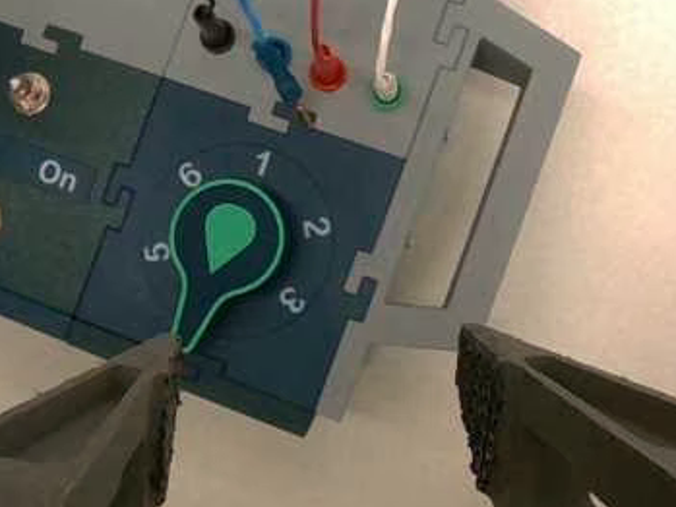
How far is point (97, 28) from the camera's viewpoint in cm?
32.4

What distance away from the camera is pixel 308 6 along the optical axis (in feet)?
1.042

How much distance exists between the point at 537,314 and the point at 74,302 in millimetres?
210

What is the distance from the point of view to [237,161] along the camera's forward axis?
0.318 metres

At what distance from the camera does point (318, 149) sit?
0.316 m

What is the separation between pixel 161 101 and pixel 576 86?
0.198m

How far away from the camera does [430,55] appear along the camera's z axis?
314 mm

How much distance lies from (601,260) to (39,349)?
0.275 meters

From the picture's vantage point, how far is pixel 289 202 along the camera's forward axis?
31.6cm

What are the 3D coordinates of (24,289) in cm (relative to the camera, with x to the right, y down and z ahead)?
(-12.6, 1.4, 32.2)

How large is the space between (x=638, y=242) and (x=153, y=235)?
0.222m

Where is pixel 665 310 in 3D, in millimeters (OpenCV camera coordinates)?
(149, 25, 390)

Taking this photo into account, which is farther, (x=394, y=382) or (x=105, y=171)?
(x=394, y=382)

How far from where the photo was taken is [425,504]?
0.392 meters

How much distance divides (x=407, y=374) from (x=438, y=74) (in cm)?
14.9

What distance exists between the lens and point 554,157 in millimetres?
396

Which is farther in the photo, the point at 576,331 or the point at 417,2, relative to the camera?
the point at 576,331

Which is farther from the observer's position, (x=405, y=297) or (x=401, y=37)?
(x=405, y=297)

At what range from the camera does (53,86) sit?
0.324 metres

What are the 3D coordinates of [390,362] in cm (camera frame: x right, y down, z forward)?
(2.4, 5.1, 39.5)

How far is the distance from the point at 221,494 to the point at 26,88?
210mm
